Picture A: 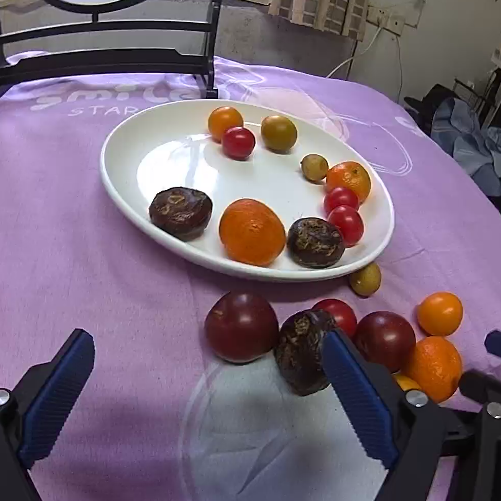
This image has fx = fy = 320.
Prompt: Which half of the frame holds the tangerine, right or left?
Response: right

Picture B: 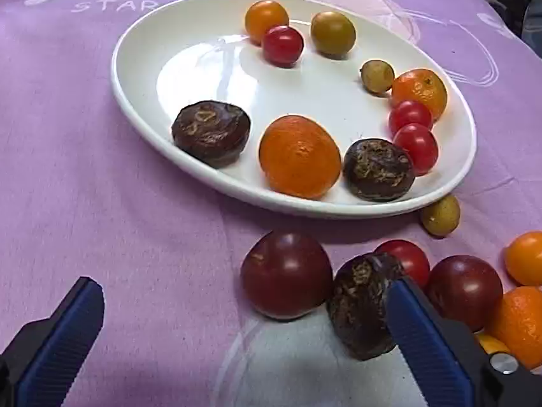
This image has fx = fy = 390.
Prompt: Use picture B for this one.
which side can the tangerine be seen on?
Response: right

